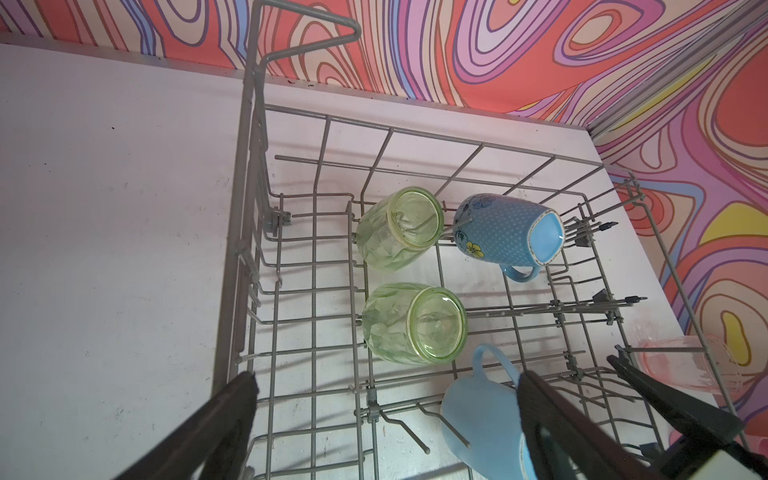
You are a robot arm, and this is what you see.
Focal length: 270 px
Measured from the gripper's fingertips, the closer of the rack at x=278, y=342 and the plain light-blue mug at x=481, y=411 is the plain light-blue mug.
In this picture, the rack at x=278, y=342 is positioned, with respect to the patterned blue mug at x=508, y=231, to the left.
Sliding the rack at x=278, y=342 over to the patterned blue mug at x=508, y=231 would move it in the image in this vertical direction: up.
